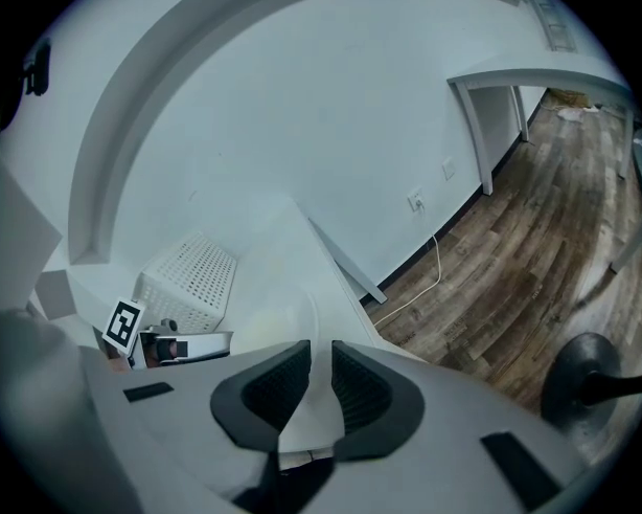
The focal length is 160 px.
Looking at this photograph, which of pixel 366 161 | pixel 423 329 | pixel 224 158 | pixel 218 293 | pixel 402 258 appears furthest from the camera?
pixel 402 258

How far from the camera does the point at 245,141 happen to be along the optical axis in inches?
15.98

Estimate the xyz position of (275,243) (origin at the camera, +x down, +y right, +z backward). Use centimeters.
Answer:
(-3.3, -10.8, -36.8)

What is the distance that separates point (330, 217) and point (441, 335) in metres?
0.70

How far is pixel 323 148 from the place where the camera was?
475 millimetres

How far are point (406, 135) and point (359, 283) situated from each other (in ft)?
2.23

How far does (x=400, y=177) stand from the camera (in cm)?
58.8

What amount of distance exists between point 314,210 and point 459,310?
2.521ft

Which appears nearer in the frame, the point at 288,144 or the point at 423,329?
the point at 288,144

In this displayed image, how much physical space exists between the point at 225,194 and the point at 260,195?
12.3cm

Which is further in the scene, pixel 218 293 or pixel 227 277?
pixel 227 277

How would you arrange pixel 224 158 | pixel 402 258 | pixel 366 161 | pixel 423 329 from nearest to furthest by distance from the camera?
pixel 224 158, pixel 366 161, pixel 423 329, pixel 402 258

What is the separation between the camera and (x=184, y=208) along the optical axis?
0.45 m

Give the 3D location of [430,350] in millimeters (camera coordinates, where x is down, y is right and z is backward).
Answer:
(402, 474, -543)

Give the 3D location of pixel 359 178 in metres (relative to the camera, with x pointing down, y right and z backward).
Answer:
(-0.298, 0.144, -0.556)

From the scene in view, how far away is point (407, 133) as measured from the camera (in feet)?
1.62

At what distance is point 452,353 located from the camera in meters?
0.48

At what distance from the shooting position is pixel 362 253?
2.409ft

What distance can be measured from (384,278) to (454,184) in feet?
2.16

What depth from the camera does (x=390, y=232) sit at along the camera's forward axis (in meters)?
0.72

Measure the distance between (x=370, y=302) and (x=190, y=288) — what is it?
0.84 meters

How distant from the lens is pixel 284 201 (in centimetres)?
53.8

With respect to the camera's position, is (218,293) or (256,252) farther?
(256,252)
